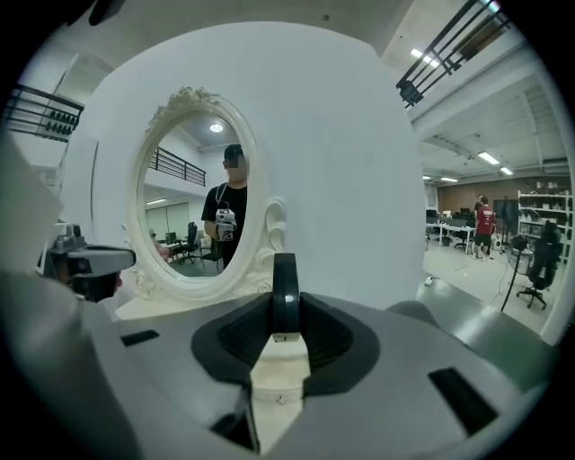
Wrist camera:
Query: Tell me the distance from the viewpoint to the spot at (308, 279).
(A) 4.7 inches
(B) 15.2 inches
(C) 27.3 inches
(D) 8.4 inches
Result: (B)
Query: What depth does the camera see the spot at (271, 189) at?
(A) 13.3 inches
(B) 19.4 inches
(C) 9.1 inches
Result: (A)
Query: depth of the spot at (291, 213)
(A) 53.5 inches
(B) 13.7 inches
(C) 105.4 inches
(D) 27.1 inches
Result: (B)
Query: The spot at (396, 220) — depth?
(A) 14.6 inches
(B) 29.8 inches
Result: (A)
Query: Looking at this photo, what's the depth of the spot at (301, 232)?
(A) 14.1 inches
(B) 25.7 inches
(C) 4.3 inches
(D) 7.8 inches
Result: (A)
